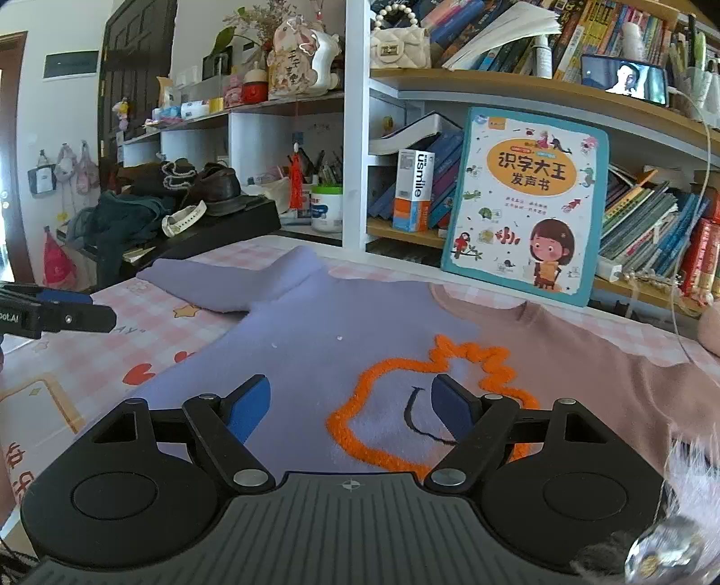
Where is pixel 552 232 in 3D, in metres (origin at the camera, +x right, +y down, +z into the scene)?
(0.307, -0.101, 0.431)

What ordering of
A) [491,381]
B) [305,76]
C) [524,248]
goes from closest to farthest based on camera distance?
1. [491,381]
2. [524,248]
3. [305,76]

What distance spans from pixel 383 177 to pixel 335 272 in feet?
0.84

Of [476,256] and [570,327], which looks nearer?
[570,327]

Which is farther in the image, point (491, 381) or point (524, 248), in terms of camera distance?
point (524, 248)

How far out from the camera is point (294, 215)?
79.3cm

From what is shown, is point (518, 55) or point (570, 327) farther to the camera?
point (518, 55)

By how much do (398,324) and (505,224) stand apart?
26.7 cm

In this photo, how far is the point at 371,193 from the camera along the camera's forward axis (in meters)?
0.62

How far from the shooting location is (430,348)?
11.90 inches

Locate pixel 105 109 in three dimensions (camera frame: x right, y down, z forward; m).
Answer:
(-1.689, -1.332, 1.606)

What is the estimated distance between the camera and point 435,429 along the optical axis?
210 millimetres

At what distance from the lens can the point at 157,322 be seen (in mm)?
342

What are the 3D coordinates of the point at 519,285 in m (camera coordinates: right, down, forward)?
(0.257, -0.022, 0.461)

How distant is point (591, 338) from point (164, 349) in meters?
0.45

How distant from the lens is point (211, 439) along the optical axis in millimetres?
67

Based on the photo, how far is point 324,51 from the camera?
1.667 feet

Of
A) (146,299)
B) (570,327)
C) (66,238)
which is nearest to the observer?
(570,327)

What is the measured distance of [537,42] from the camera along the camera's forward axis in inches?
14.18

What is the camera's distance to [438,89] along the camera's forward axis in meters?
0.53

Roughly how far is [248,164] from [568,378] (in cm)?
88.3

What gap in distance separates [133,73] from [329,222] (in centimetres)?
178.8

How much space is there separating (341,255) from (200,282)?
0.798 feet
